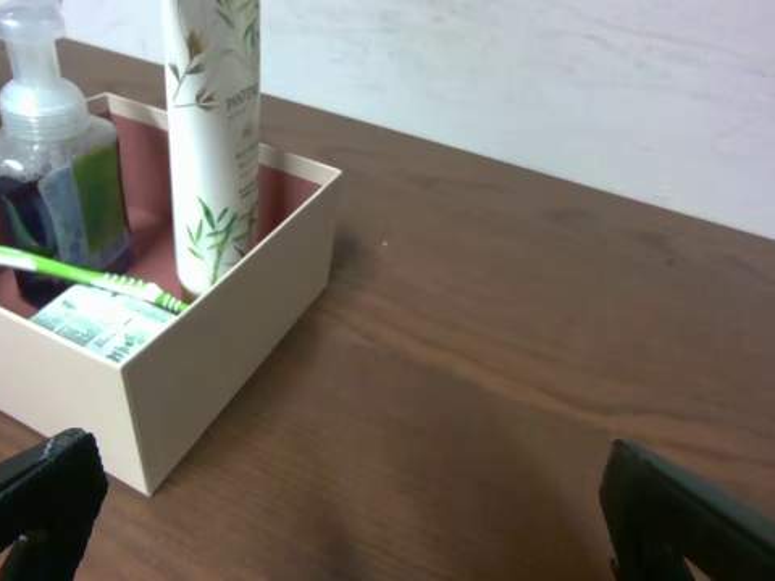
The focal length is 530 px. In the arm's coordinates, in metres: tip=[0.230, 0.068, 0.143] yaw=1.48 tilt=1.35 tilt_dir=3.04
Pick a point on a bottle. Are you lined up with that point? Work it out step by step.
Bottle: pixel (49, 158)
Going straight down, the gripper lands: below the image
Gap right in the image: about -0.157 m
Gap up in the image: about 0.207 m
Image right, in the arm's axes = (cos(yaw), sin(yaw)) = (cos(1.48), sin(1.48)) = (0.091, 0.996)
Image up, in the arm's axes = (-sin(yaw), cos(yaw)) = (-0.996, 0.091)
Move = gap right * image right + gap up * image up = -0.157 * (0.091, 0.996) + 0.207 * (-0.996, 0.091) = (-0.220, -0.138) m
Target = tip + move = (0.230, 0.068) + (-0.220, -0.138) = (0.010, -0.070) m
Length of the move = sqrt((-0.220)^2 + (-0.138)^2) = 0.260 m
Lined up (within 0.02 m)? 0.260 >= 0.02, so no
